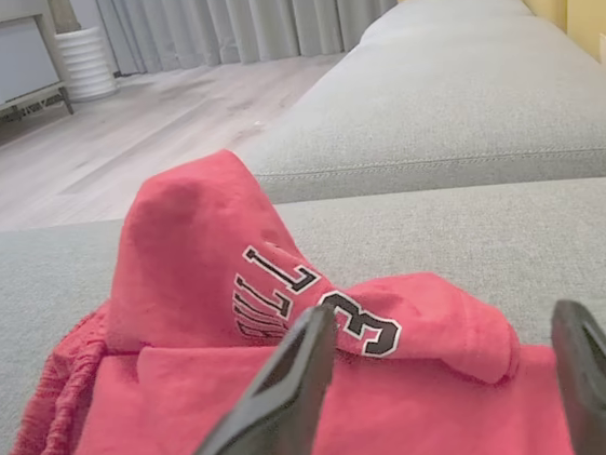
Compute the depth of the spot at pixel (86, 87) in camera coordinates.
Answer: 3.46 m.
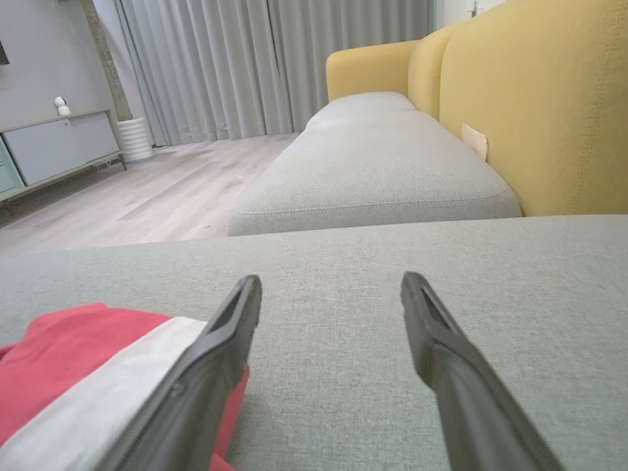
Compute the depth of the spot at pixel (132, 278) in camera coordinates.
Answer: 0.38 m.
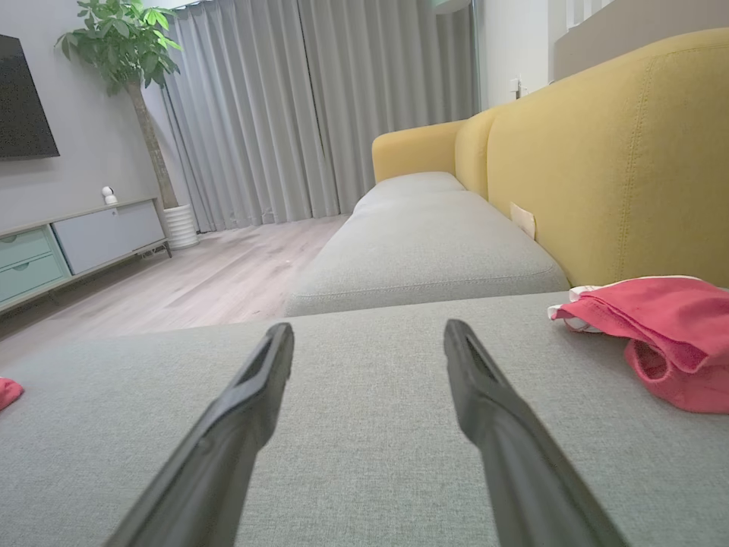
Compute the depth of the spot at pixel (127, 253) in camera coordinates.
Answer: 2.66 m.
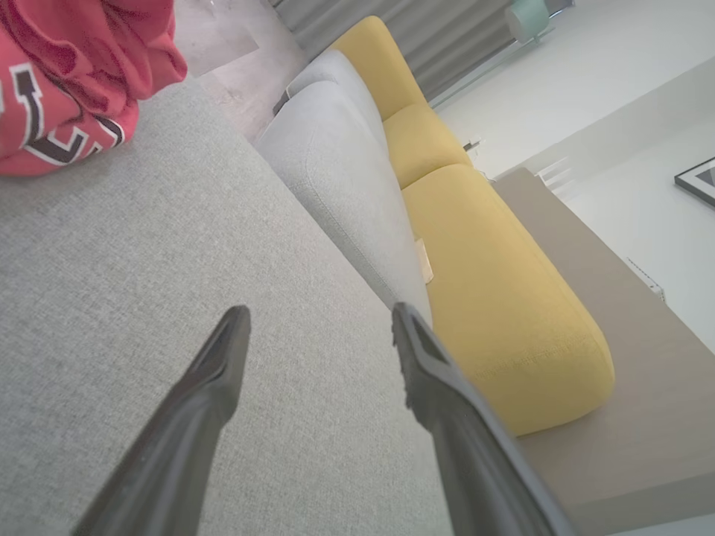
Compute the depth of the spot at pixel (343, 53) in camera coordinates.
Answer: 2.61 m.
